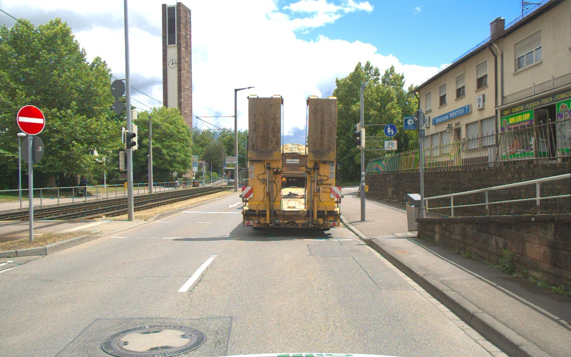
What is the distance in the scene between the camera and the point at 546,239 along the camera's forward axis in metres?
6.11

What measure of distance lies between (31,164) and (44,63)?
7219 mm

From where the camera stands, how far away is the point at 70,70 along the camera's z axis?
1432 inches

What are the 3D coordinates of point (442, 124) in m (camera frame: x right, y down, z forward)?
(10.45, -3.31, 32.81)

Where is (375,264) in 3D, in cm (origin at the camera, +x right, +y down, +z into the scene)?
(151, 150, 852)

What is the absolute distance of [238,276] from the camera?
7.44 m

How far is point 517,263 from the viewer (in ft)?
22.5

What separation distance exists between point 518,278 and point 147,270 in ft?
18.3

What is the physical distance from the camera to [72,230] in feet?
43.1

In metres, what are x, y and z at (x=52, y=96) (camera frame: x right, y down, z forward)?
(-18.83, -5.96, 37.99)

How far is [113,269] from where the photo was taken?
26.3 feet

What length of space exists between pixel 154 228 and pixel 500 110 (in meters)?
17.8

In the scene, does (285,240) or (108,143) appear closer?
(285,240)

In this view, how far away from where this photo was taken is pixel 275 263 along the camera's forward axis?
8.57 meters

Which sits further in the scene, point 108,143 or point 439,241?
point 108,143

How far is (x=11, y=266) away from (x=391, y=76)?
185 feet

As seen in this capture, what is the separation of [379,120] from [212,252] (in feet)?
161

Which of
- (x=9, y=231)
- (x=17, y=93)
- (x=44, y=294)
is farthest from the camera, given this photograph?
(x=17, y=93)

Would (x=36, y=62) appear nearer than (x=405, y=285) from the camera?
No

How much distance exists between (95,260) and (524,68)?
20.4m

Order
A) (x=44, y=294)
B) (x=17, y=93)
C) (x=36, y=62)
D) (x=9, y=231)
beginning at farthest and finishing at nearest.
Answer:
(x=17, y=93)
(x=36, y=62)
(x=9, y=231)
(x=44, y=294)

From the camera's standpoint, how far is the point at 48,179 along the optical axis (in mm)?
38074

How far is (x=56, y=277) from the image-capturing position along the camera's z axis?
7.38 metres
